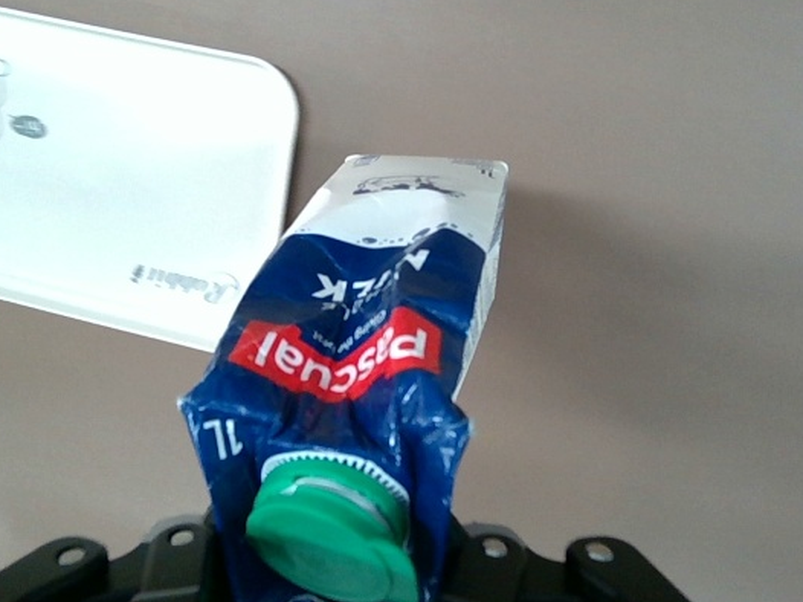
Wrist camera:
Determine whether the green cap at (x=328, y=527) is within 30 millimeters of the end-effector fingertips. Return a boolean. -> False
